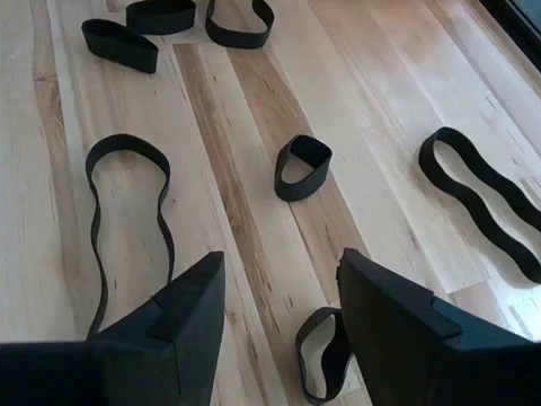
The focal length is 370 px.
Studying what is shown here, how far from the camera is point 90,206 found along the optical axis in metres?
0.21

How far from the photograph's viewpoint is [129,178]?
0.23m

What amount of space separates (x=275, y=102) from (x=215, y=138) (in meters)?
0.07

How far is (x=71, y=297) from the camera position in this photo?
18.7cm

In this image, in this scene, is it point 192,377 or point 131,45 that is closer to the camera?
point 192,377

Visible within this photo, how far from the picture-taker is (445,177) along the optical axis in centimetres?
29.3

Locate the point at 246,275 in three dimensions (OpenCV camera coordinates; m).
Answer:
(-0.015, 0.044, 0.220)

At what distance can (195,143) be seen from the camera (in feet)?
0.83

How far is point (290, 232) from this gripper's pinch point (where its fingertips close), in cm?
13.3

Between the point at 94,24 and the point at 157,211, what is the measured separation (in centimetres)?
15.1

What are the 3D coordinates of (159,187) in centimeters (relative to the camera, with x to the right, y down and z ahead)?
(-7.1, -1.0, 23.1)

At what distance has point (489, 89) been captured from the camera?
1.267 feet

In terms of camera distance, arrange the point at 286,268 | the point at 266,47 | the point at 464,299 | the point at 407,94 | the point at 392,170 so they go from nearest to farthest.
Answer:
the point at 286,268
the point at 464,299
the point at 392,170
the point at 266,47
the point at 407,94

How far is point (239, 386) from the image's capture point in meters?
0.19

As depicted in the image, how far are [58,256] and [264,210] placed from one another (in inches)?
4.95

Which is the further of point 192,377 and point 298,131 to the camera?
point 298,131

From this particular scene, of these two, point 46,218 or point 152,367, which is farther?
point 46,218

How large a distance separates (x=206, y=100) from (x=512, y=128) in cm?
29.7

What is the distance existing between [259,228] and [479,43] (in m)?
0.36

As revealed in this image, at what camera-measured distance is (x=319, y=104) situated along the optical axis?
0.31 m

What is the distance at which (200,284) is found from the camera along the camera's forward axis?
0.258 ft

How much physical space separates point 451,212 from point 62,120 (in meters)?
0.29

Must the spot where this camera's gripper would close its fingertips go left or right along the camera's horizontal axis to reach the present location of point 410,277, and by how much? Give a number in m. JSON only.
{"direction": "right", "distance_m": 0.090}

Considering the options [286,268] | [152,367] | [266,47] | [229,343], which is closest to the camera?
[152,367]

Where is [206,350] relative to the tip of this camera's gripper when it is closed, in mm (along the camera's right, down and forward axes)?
(-18, 13, -32)

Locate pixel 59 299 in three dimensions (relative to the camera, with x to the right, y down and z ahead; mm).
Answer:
(-111, 50, 185)

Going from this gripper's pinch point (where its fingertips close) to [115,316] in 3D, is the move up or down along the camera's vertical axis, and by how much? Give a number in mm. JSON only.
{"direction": "down", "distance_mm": 41}
